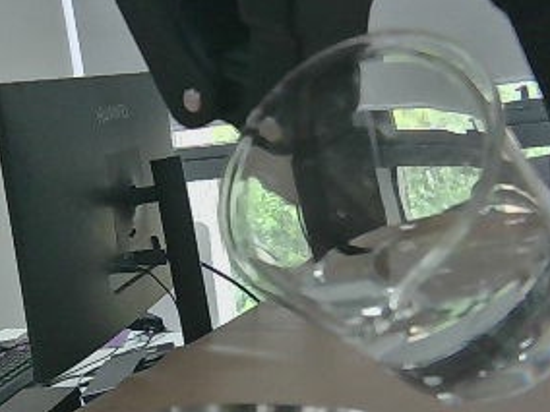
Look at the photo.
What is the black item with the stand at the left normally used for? Displaying a computer's screen
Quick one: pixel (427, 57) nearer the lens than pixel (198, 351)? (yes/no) yes
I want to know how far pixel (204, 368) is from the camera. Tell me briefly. Close to 1009 mm.
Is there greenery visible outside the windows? Yes, green foliage is visible.
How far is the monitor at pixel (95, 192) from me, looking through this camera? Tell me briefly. I'd estimate 1084 mm.
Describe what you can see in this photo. A clear, rounded glass vessel is close to the camera, tilted, with black gripper parts above it. Behind it, a dark monitor is seen from the back on a desk, with cables and a keyboard nearby. Windows in the background show green foliage outside.
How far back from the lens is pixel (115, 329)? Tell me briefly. Depth: 1099 mm.
